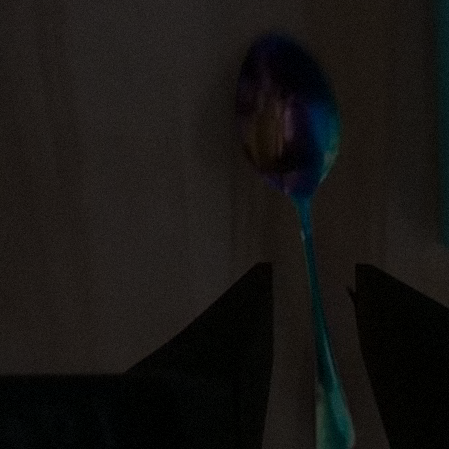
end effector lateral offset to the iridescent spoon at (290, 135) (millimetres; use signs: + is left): 7
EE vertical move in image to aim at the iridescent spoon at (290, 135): up
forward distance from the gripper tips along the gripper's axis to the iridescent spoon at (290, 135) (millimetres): 38
